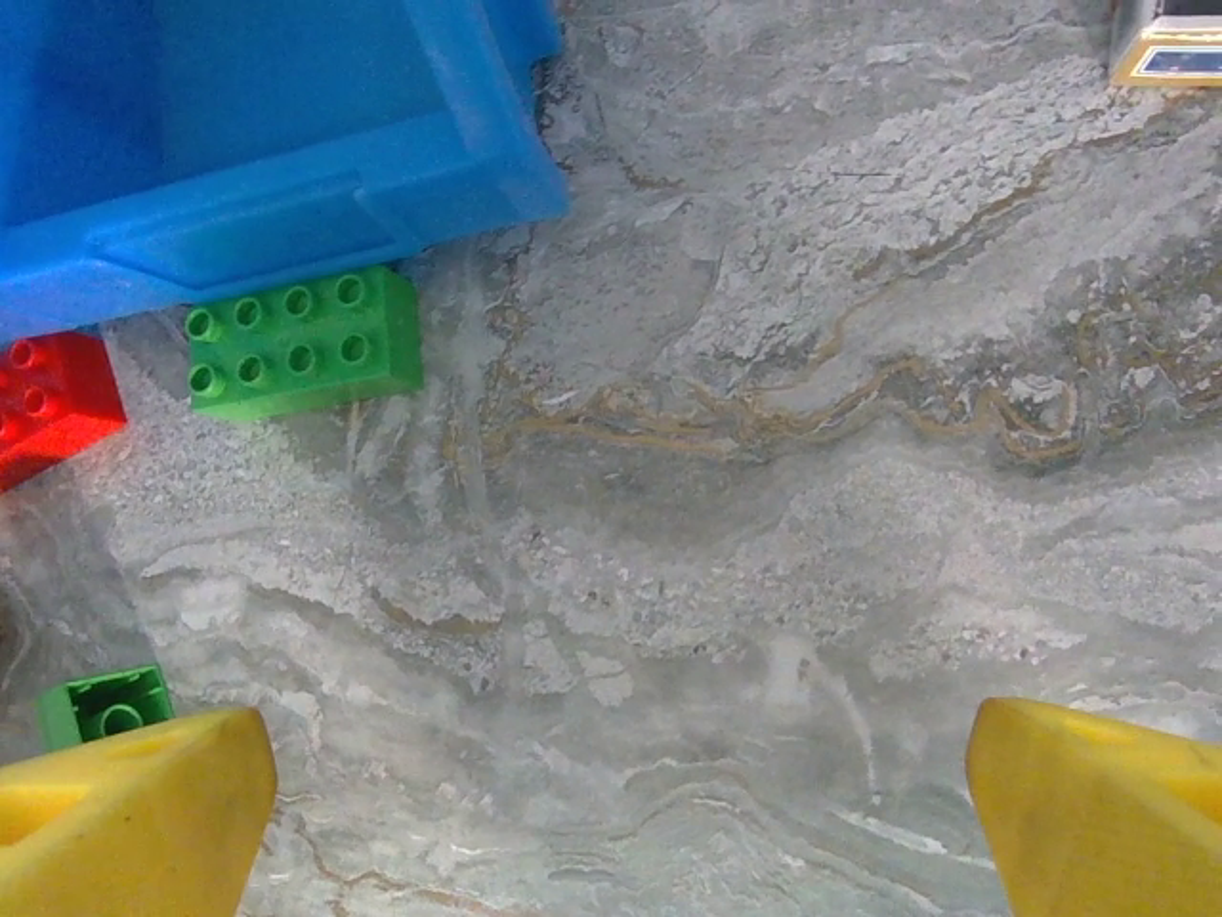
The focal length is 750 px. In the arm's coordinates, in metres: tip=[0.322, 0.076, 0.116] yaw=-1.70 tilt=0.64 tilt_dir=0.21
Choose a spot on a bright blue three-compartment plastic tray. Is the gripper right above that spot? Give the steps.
Bright blue three-compartment plastic tray: pixel (201, 151)
Where the gripper would land: (717, 657)
Error right in the image ≈ -0.157 m
Error up in the image ≈ 0.159 m
Image right, in the arm's axes = (cos(yaw), sin(yaw)) = (cos(-1.70), sin(-1.70)) = (-0.129, -0.992)
Image up, in the arm's axes = (-sin(yaw), cos(yaw)) = (0.992, -0.129)
Move = error right × image right + error up × image up = -0.157 × (-0.129, -0.992) + 0.159 × (0.992, -0.129) = (0.178, 0.135) m
New position = tip + move = (0.322, 0.076) + (0.178, 0.135) = (0.500, 0.211) m
Distance to move = √(0.178² + 0.135²) = 0.223 m
Lined up (within 0.02 m)? 0.223 ≥ 0.02, so no
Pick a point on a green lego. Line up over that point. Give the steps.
Green lego: pixel (329, 342)
Where the gripper would land: (717, 657)
Error right in the image ≈ -0.098 m
Error up in the image ≈ 0.085 m
Image right, in the arm's axes = (cos(yaw), sin(yaw)) = (cos(-1.70), sin(-1.70)) = (-0.129, -0.992)
Image up, in the arm's axes = (-sin(yaw), cos(yaw)) = (0.992, -0.129)
Move = error right × image right + error up × image up = -0.098 × (-0.129, -0.992) + 0.085 × (0.992, -0.129) = (0.097, 0.086) m
New position = tip + move = (0.322, 0.076) + (0.097, 0.086) = (0.419, 0.162) m
Distance to move = √(0.097² + 0.086²) = 0.130 m
Lined up before the move (within 0.02 m)? 0.130 ≥ 0.02, so no
